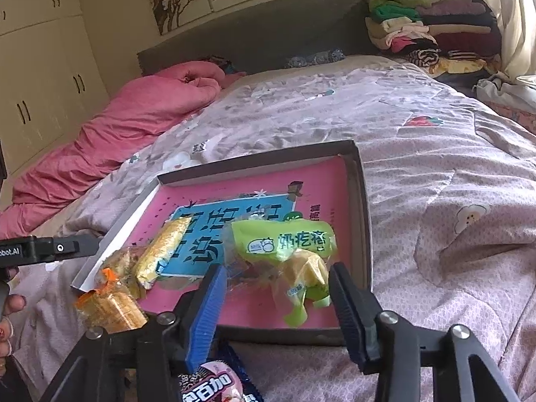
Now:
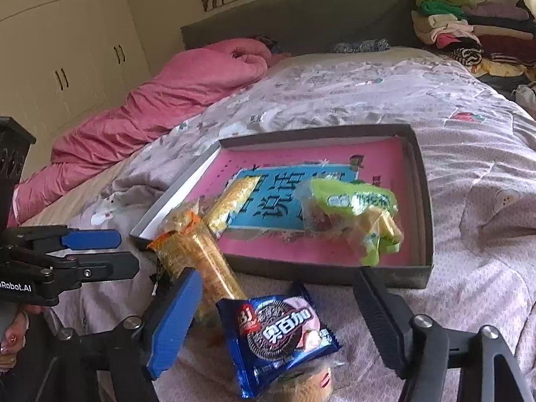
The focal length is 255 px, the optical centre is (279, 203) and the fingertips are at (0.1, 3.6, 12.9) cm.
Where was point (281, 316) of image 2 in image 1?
[199, 382]
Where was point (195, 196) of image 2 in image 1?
[130, 242]
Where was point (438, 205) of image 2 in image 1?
[385, 234]
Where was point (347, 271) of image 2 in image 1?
[272, 331]
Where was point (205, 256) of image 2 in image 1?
[123, 317]
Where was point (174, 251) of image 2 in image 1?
[95, 313]
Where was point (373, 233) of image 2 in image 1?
[299, 284]
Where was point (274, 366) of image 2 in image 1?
out of view
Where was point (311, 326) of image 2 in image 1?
[232, 393]
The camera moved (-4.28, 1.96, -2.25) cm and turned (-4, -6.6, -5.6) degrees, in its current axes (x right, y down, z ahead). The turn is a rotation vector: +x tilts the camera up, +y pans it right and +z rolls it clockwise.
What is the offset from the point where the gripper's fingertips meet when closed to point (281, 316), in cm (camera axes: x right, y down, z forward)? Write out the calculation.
Match in image 1: (199, 382)
Lens distortion: too large to triangulate
Depth by eye ≈ 14.8 cm
Right of the camera ≈ 0.2 cm
Down from the camera ≈ 7.1 cm
Offset = (right, down, depth) - fingertips = (0.2, 7.1, 14.8) - (0.1, 3.6, 12.9) = (0.1, 3.5, 1.9) cm
Would closing now pinch that exact spot? no
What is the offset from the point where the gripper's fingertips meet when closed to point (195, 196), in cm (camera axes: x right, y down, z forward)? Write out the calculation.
Match in image 1: (130, 242)
Lens distortion: too large to triangulate
Depth by eye ≈ 34.0 cm
Right of the camera ≈ -11.6 cm
Down from the camera ≈ -0.9 cm
Offset = (right, down, depth) - fingertips = (-11.6, -0.9, 34.0) - (0.1, 3.6, 12.9) = (-11.7, -4.5, 21.1) cm
Would closing now pinch that exact spot? no
